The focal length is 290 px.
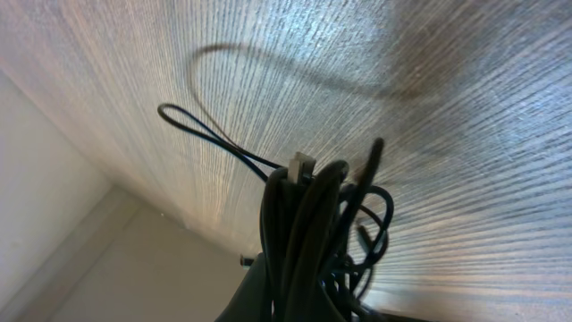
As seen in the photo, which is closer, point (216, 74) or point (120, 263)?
point (216, 74)

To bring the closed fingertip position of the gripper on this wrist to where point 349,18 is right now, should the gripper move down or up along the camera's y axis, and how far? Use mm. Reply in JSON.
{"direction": "up", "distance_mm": 89}

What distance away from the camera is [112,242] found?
2.807ft

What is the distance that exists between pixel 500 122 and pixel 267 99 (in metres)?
0.12

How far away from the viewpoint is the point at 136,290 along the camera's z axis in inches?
32.81

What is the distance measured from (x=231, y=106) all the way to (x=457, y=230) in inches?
6.87

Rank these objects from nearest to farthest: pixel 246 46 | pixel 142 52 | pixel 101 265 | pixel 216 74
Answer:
pixel 246 46 < pixel 216 74 < pixel 142 52 < pixel 101 265

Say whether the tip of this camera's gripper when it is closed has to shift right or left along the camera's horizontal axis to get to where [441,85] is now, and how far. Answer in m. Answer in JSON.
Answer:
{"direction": "right", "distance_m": 0.063}

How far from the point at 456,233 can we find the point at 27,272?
0.99 metres

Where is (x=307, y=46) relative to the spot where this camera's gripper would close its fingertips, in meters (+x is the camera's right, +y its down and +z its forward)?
(0.011, -0.086, 0.035)

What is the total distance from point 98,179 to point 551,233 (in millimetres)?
940

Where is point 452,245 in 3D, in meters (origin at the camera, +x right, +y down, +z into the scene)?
(0.125, 0.063, 0.212)

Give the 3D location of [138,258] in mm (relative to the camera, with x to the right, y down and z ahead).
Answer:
(-433, 294, 860)

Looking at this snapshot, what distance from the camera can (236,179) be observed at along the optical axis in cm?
31.8

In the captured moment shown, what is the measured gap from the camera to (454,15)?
9.3 cm

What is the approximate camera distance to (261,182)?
287 mm

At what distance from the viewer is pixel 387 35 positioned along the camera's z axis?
108 millimetres

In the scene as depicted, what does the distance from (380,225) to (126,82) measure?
9.82 inches

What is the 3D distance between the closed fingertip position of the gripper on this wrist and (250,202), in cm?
27.1

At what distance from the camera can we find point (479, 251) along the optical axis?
20.2 cm

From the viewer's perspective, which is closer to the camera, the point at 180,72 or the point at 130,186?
the point at 180,72

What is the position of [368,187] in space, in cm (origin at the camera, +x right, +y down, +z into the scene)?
(5.8, 1.8, 19.7)

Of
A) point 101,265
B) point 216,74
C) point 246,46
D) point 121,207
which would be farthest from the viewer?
point 121,207

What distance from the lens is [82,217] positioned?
844mm

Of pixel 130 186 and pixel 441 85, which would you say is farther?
pixel 130 186

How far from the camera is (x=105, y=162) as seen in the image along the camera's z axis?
63.0 cm
